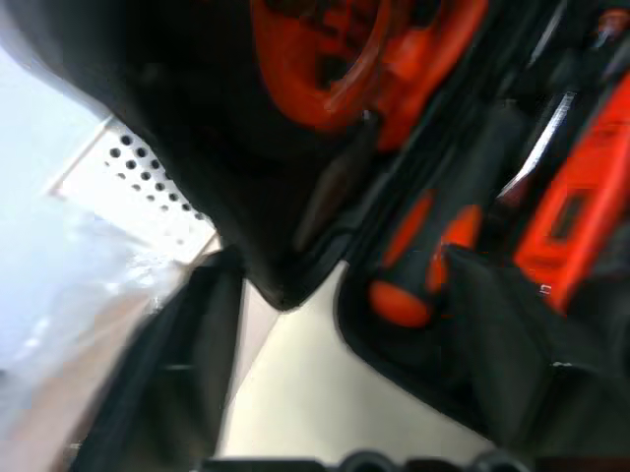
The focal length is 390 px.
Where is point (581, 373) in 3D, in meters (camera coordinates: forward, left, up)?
(0.061, -0.042, -0.021)

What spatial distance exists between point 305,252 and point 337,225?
1.8 centimetres

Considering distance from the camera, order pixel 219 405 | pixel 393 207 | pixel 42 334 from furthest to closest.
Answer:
pixel 42 334 > pixel 393 207 > pixel 219 405

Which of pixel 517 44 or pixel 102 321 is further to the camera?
pixel 102 321

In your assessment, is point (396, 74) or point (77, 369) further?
point (77, 369)

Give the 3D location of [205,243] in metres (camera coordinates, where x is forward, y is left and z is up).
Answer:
(0.370, 0.104, -0.005)

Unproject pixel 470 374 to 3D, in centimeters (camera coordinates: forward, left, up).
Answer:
(9.1, -3.7, -3.2)

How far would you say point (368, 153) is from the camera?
169mm

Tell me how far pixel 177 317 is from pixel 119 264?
0.339 meters

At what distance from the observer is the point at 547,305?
0.075m

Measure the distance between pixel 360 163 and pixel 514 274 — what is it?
0.094m

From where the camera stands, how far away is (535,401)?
0.066 meters

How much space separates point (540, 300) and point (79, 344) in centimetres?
36.1

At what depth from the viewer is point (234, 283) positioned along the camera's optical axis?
0.300 ft

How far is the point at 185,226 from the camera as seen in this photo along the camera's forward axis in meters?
0.361

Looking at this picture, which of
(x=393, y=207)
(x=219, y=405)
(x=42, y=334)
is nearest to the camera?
(x=219, y=405)

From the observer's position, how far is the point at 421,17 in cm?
17.2

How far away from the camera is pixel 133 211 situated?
1.118ft

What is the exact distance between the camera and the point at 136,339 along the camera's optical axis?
0.227 feet

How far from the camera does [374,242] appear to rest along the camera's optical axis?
156mm

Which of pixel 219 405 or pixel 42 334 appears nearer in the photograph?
pixel 219 405
